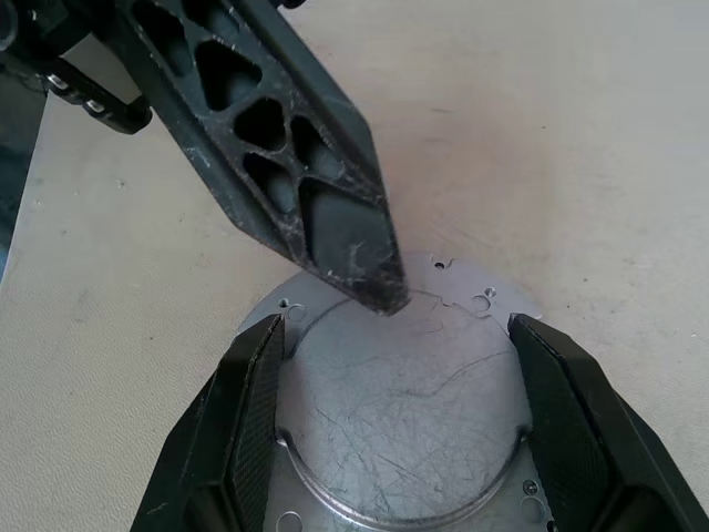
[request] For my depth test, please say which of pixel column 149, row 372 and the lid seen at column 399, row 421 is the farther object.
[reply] Pixel column 149, row 372.
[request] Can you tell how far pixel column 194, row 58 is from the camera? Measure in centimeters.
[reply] Roughly 6.7 centimeters.
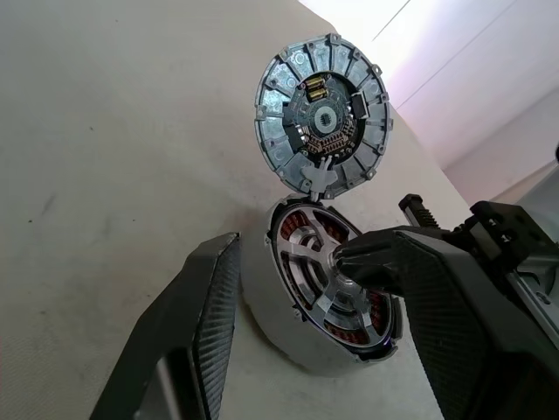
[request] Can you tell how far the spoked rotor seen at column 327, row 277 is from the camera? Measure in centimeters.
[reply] Roughly 16.9 centimeters.
